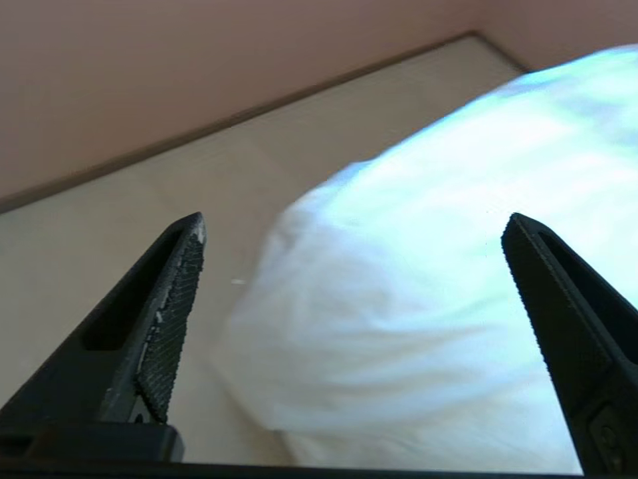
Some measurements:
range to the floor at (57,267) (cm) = 101.3
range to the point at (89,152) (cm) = 109.3
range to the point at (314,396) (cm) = 64.6
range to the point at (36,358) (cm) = 89.0
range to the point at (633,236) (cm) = 62.9
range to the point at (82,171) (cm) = 111.9
